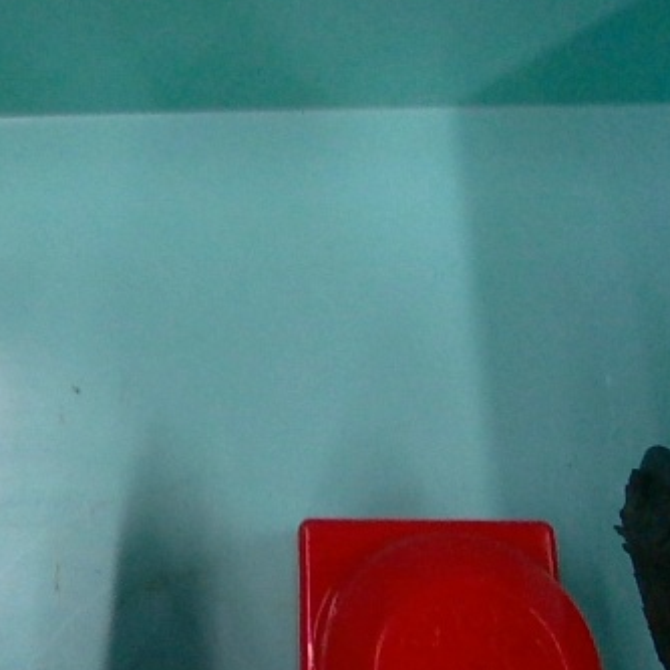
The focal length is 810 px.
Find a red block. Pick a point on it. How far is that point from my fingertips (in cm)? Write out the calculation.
Where the fingertips would meet: pixel (292, 461), depth: about 10.1 cm
Red block: pixel (449, 634), depth: about 8.1 cm
Ahead = object depth - fingertip depth = 8.1 - 10.1 = -2.0 cm
Right of the fingertips: about 1.4 cm
Down from the fingertips: about 1.3 cm
Total distance = sqrt(ahead^2 + right^2 + down^2) = sqrt((-2.0)^2 + 1.4^2 + 1.3^2) = 2.8 cm
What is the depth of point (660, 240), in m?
0.151
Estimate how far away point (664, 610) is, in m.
0.090
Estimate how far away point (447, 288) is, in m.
0.151
